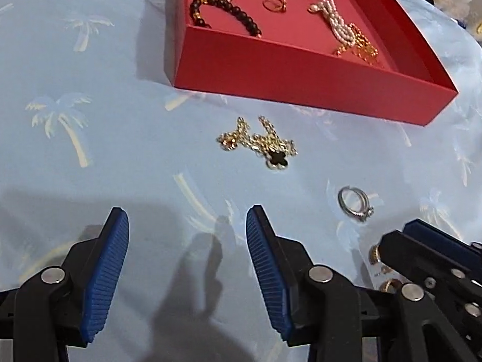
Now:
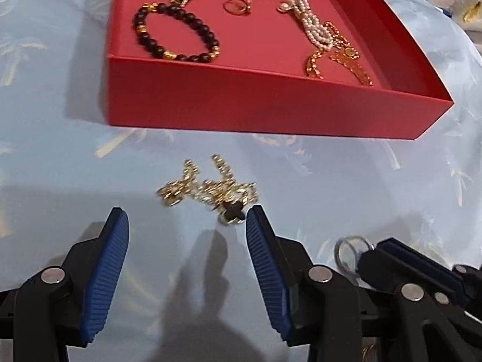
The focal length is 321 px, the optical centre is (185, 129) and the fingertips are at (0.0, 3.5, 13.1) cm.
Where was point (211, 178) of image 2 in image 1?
[259, 133]
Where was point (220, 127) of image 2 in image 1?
[264, 96]
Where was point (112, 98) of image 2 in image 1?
[178, 65]
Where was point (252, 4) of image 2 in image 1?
[287, 4]
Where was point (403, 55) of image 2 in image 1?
[416, 55]
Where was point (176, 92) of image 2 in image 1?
[230, 64]
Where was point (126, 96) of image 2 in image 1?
[190, 64]
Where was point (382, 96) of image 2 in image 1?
[395, 79]
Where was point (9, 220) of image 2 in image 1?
[90, 153]
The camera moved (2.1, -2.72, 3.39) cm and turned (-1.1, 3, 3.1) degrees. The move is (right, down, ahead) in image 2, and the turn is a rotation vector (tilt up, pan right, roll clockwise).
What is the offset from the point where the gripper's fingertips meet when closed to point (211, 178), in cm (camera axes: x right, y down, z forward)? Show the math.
Match in image 1: (259, 133)
Lens distortion: small
Without the rotation = (259, 133) rotated by (1.1, -3, -3.1) degrees = (241, 123)
Shift in y = 123 − 178 = -55 px
Pixels from centre = 123 − 129 = -6 px
Depth = (focal length × move down − pixels from centre × move ahead) / shift = (321 × (-2.72) − (-6) × 3.39) / (-55) = (-873.12 − (-20.34)) / (-55) = -852.78 / (-55) = 15.5 cm
Right of the camera = (x − centre x) × depth / focal length = (211 − 185) × 15.5 / 321 = 1.3 cm
Down from the camera = (y − centre y) × depth / focal length = (178 − 129) × 15.5 / 321 = 2.4 cm
Offset = (right, down, depth) − fingertips = (1.3, 2.4, 15.5) − (0.0, 3.5, 13.1) = (1.3, -1.1, 2.4) cm
Between the fingers? no
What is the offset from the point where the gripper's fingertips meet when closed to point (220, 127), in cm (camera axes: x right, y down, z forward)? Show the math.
Match in image 1: (264, 96)
Lens distortion: small
Without the rotation = (264, 96) rotated by (1.1, -3, -3.1) degrees = (245, 86)
Shift in y = 86 − 127 = -41 px
Pixels from centre = 86 − 129 = -43 px
Depth = (focal length × move down − pixels from centre × move ahead) / shift = (321 × (-2.72) − (-43) × 3.39) / (-41) = (-873.12 − (-145.77)) / (-41) = -727.35 / (-41) = 17.7 cm
Right of the camera = (x − centre x) × depth / focal length = (220 − 185) × 17.7 / 321 = 1.9 cm
Down from the camera = (y − centre y) × depth / focal length = (127 − 129) × 17.7 / 321 = -0.1 cm
Offset = (right, down, depth) − fingertips = (1.9, -0.1, 17.7) − (0.0, 3.5, 13.1) = (1.9, -3.6, 4.6) cm
Between the fingers? no
